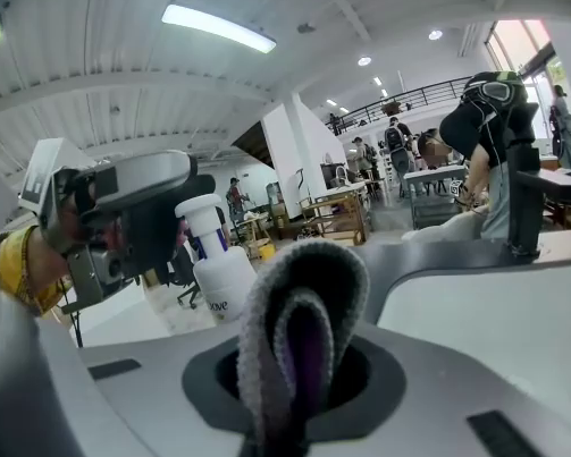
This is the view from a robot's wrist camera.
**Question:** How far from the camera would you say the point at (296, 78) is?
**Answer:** 229.4 cm.

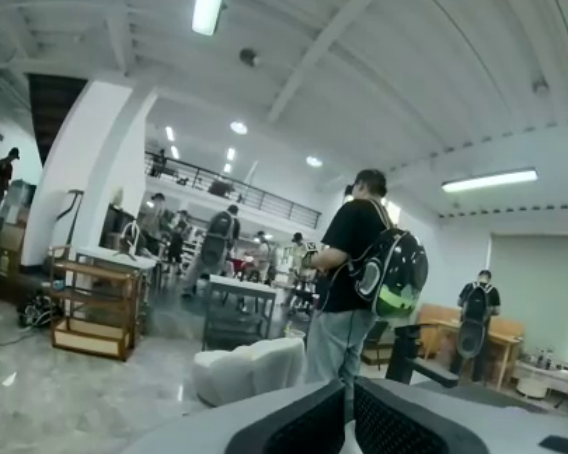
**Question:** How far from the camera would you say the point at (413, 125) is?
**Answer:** 209.6 cm.

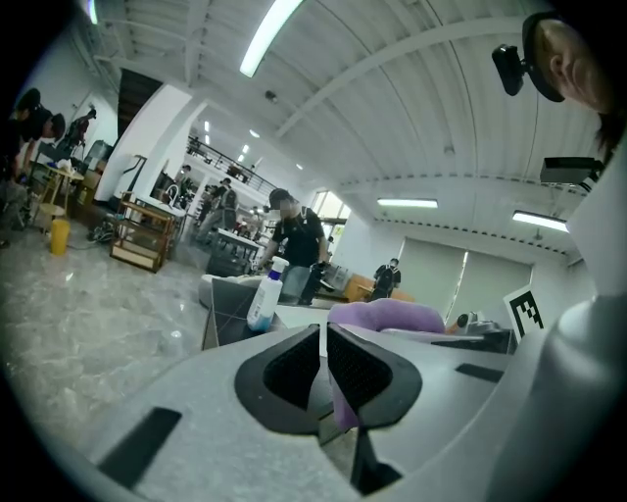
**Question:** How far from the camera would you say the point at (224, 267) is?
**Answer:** 229.4 cm.

